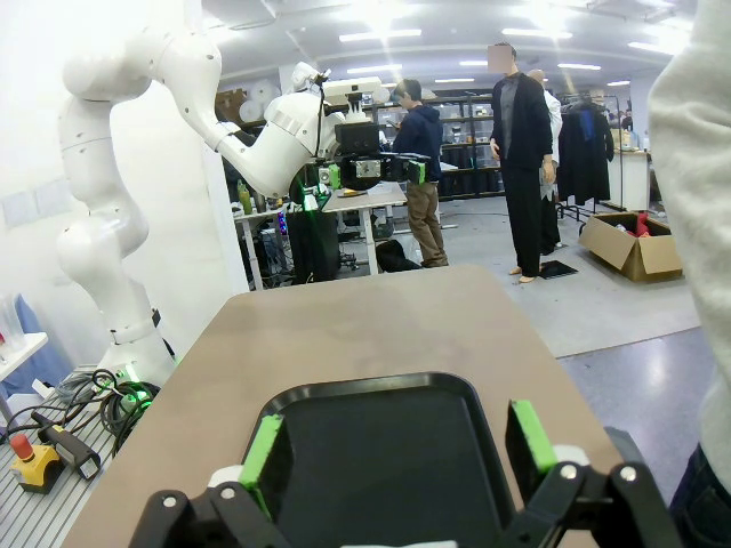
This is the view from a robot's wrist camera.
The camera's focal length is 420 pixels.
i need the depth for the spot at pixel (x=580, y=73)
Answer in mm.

approximately 4920 millimeters

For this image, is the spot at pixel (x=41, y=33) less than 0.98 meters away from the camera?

no

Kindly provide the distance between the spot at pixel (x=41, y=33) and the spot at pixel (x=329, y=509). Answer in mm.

approximately 2387 millimeters

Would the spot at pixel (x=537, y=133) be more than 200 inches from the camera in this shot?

no

